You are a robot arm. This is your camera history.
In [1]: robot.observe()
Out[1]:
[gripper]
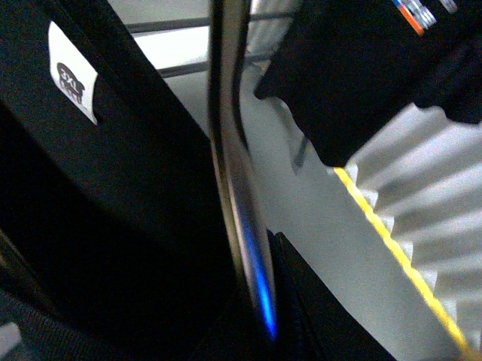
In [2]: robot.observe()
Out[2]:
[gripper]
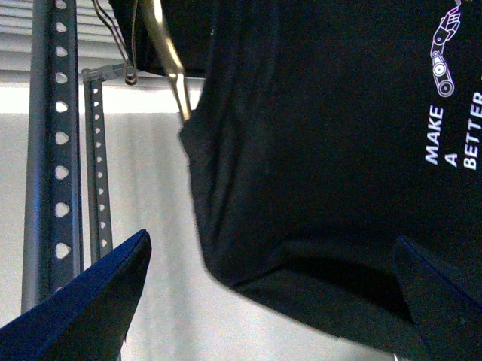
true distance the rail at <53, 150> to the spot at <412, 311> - 425 mm
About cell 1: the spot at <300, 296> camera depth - 72 mm
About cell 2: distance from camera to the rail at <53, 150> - 386 mm
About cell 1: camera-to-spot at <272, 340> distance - 62 mm
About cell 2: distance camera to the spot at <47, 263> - 334 mm
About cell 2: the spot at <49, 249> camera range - 344 mm
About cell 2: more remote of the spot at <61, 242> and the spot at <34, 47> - the spot at <34, 47>
